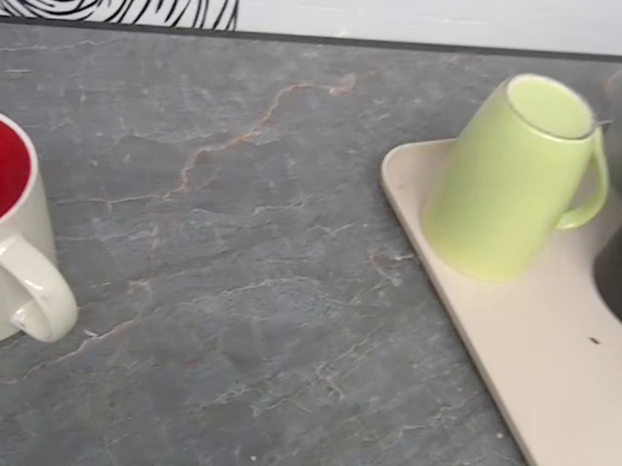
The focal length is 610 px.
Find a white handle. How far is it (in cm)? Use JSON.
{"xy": [47, 314], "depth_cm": 27.2}
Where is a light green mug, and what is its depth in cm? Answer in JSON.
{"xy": [525, 151], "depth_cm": 33.9}
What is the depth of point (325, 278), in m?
0.379
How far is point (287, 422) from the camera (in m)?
0.318
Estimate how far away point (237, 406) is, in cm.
31.8
